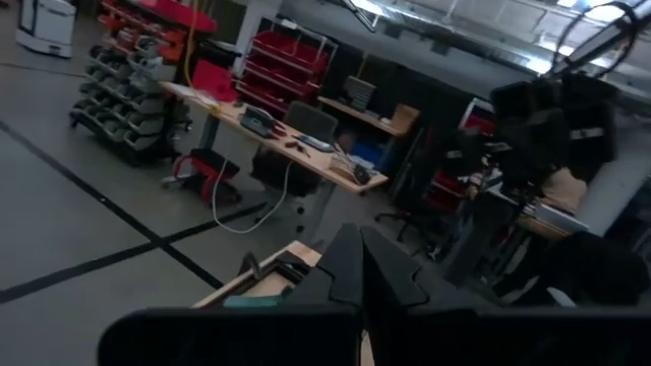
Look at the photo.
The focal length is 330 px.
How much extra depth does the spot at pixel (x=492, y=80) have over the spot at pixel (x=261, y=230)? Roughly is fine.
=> About 2.0 m
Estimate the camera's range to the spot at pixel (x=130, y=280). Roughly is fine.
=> About 1.8 m
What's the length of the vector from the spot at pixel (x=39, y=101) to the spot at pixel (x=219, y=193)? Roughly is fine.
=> About 2.3 m
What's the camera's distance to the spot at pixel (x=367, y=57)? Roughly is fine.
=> About 5.4 m
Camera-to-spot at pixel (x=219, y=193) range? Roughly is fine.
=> About 3.0 m
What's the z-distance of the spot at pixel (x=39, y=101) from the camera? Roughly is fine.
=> About 3.4 m
